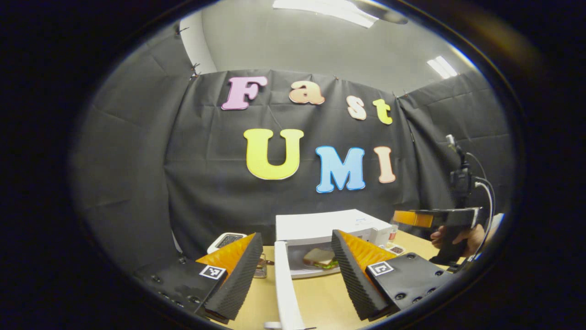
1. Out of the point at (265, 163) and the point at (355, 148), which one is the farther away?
The farther one is the point at (355, 148).
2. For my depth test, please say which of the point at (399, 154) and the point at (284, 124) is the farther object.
Farther: the point at (399, 154)
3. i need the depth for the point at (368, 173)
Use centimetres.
Its depth is about 95.1 centimeters.
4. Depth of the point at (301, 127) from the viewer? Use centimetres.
I'd estimate 90.3 centimeters.
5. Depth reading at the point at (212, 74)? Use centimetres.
Its depth is about 81.0 centimeters.
